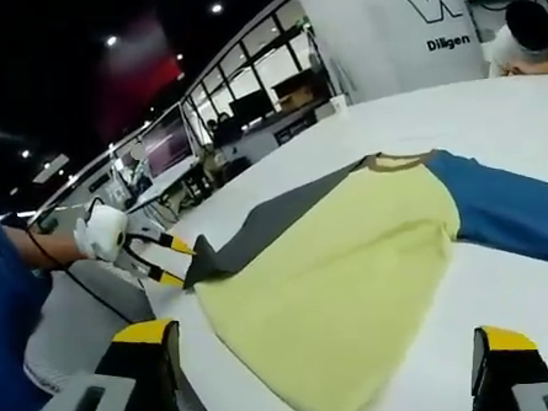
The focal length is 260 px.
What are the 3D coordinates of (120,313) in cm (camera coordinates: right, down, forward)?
(-23.1, 15.1, 30.8)

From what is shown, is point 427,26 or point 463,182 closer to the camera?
point 463,182

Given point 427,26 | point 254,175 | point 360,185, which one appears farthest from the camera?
point 427,26

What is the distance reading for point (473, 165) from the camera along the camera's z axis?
288 mm

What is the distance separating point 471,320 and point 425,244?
98mm

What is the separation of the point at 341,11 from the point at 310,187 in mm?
2677

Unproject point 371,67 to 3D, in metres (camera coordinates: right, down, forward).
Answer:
(0.978, -1.492, 2.348)

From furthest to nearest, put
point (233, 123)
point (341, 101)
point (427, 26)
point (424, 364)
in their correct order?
point (233, 123) → point (427, 26) → point (341, 101) → point (424, 364)

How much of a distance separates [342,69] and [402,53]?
27.42 inches

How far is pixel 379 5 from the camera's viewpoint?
2003 mm

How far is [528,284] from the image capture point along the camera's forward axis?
122mm

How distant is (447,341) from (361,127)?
0.746 metres

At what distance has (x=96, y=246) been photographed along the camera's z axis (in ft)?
1.070

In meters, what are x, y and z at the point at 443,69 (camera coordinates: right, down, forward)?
(1.674, -1.435, 1.982)

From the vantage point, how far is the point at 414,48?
6.813 feet

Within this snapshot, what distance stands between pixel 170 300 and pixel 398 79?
2.811 meters

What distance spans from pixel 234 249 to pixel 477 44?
277.8 cm

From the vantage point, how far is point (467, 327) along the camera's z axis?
135mm

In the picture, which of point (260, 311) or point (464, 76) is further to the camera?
point (464, 76)

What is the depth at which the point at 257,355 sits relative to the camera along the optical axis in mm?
219

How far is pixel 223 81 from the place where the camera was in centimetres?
517.0

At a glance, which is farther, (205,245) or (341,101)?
(341,101)

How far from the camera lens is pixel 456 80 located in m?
1.954
